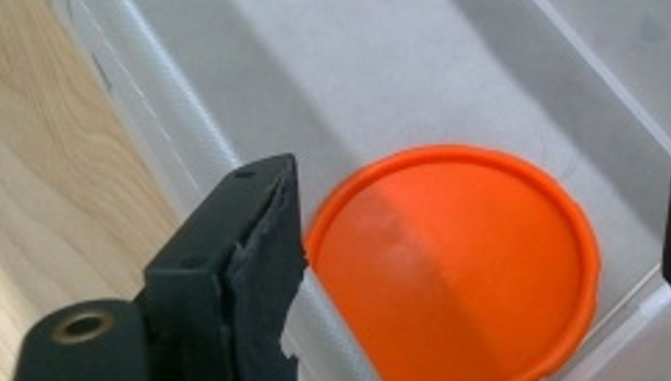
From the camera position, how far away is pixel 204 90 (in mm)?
359

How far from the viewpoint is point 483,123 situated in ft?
1.185

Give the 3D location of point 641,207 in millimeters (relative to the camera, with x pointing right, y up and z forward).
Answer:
(186, -11, 345)

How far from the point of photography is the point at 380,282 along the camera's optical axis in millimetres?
306

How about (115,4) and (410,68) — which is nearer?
(115,4)

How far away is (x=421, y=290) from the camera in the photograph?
30.3cm

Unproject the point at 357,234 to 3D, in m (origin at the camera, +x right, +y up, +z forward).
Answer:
(0.012, -0.022, 0.314)

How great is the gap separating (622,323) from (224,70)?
0.883 feet

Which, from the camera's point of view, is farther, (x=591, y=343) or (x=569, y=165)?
(x=569, y=165)

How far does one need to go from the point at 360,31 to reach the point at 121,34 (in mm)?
242

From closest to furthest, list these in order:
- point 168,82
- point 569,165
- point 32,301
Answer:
point 168,82
point 32,301
point 569,165

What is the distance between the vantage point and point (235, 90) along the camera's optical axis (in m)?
0.360

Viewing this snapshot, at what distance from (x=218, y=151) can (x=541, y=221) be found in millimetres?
223

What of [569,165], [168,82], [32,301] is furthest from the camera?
[569,165]

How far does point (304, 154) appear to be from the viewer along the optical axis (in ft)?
1.144

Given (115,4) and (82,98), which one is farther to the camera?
(82,98)

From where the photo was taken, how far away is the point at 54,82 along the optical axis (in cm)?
35.7

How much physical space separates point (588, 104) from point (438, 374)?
199 mm

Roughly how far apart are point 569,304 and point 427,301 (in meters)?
0.073

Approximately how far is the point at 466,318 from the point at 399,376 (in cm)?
4.2

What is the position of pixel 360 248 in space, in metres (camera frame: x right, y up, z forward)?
(0.014, -0.029, 0.312)

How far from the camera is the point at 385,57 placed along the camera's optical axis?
0.374 metres

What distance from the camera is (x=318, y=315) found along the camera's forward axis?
123mm
